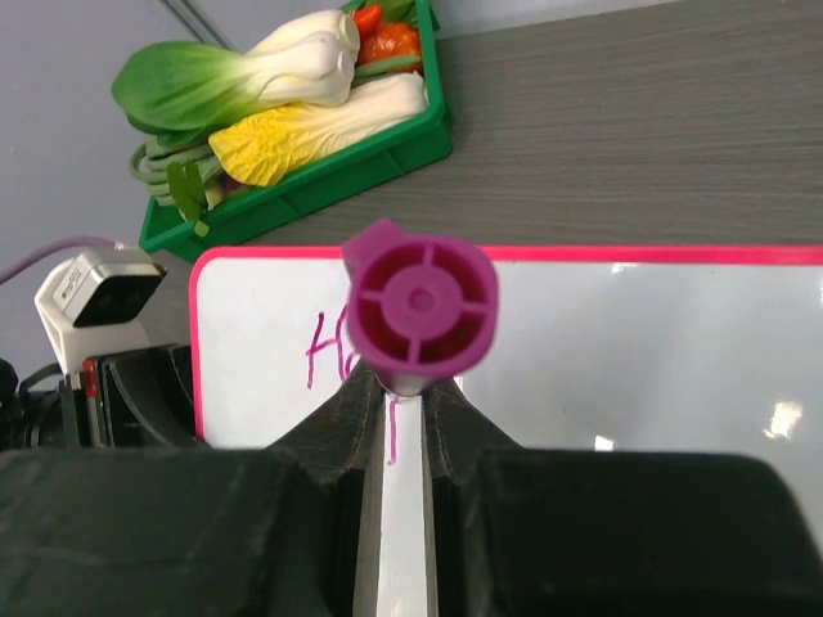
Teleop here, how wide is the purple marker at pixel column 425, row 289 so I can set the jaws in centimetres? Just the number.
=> 1.6
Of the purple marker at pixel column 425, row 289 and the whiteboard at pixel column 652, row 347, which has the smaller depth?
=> purple marker
